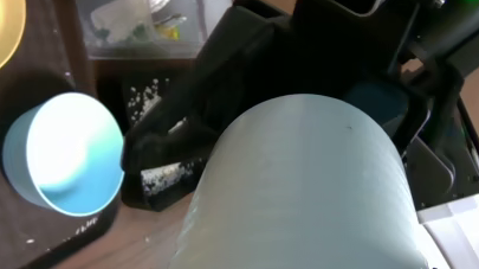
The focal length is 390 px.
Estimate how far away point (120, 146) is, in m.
0.43
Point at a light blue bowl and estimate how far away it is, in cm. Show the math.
Location: (64, 140)
Endpoints: (14, 188), (119, 130)
Span in pixels = √((119 - 14)² + (188 - 130)²) = 120 px
Real span ≈ 11.7 cm
Distance from the camera = focal length · real span / span in pixels = 390 · 11.7 / 120 = 38.0 cm
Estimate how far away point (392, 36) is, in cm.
15.5
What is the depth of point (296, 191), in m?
0.08
